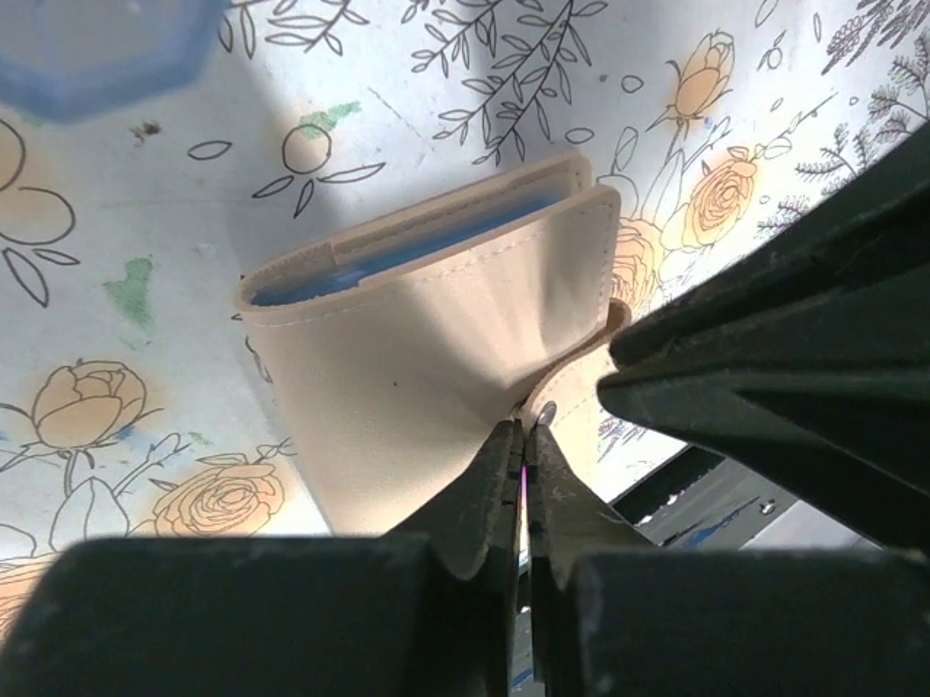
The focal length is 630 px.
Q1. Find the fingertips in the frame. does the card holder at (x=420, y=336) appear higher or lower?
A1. higher

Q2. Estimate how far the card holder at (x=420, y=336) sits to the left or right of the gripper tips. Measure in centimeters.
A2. 1.9 cm left

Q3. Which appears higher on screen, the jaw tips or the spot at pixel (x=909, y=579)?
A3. the jaw tips

